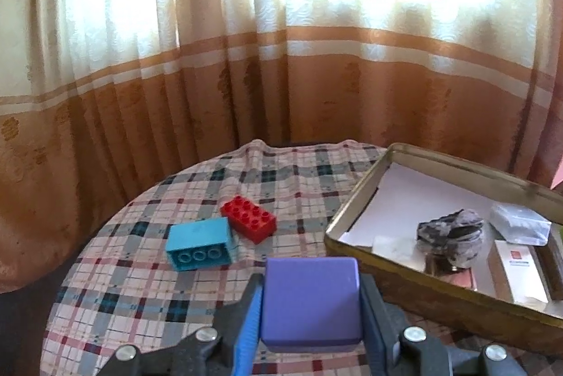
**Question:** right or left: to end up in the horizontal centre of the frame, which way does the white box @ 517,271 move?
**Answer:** left

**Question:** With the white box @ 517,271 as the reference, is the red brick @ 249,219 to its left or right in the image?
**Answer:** left

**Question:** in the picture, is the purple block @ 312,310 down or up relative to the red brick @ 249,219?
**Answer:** down

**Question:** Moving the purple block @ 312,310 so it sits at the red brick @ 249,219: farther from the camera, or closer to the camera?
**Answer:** farther

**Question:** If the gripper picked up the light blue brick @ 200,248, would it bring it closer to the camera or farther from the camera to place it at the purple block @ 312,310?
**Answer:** closer

